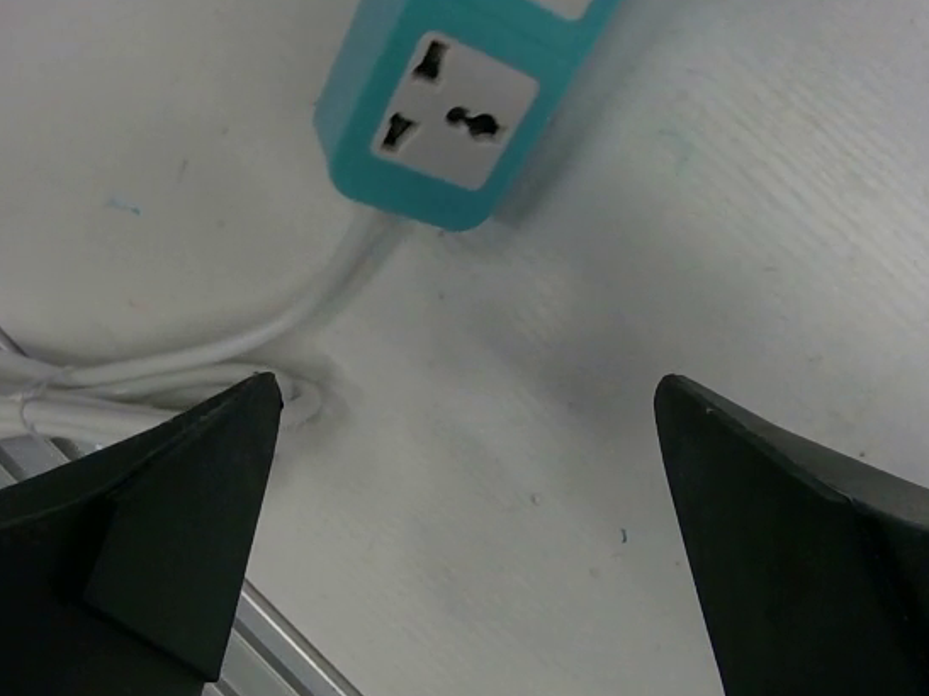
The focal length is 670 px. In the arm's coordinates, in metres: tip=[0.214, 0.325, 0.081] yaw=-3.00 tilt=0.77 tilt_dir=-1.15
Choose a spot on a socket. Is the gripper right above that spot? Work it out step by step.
Socket: at (430, 134)
Going straight down, the gripper lands at: (525, 336)
Gap right in the picture ≈ -0.013 m
Gap up in the picture ≈ 0.057 m
Picture right, in the arm's axes = (cos(yaw), sin(yaw)) = (cos(-3.00), sin(-3.00)) = (-0.990, -0.141)
Picture up, in the arm's axes = (-sin(yaw), cos(yaw)) = (0.141, -0.990)
Move = gap right × picture right + gap up × picture up = -0.013 × (-0.990, -0.141) + 0.057 × (0.141, -0.990) = (0.021, -0.055) m
Goal = tip + move = (0.214, 0.325) + (0.021, -0.055) = (0.235, 0.270) m
Length of the move = √(0.021² + (-0.055)²) = 0.059 m
Lined up (within 0.02 m)? 0.059 ≥ 0.02, so no
